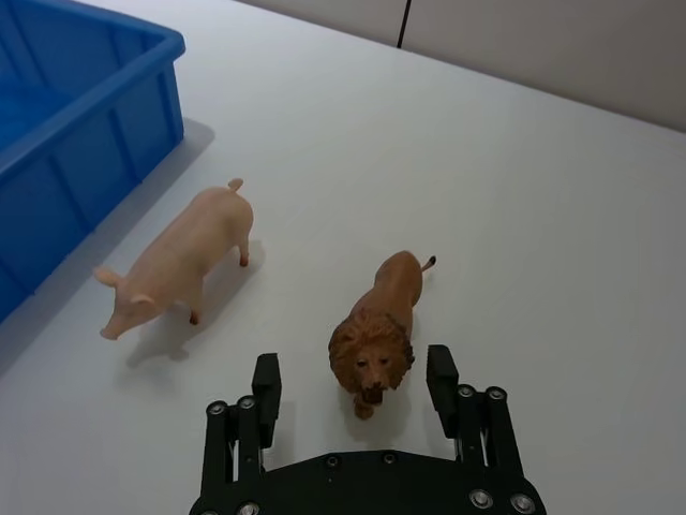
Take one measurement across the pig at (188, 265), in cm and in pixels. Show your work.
Actual span: about 8.6 cm
Edge pixels: (102, 329), (253, 218)
Apparent span = sqrt((253 - 102)^2 + (329 - 218)^2) = 187 px
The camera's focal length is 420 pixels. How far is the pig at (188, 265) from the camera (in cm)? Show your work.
Distance = focal length * actual span / apparent span = 420 * 8.6 / 187 = 19.3 cm
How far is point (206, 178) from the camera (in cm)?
29.0
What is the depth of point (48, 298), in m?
0.216
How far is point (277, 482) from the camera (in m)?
0.107
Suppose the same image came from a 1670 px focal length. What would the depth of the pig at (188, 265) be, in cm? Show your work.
Distance = focal length * actual span / apparent span = 1670 * 8.6 / 187 = 76.8 cm
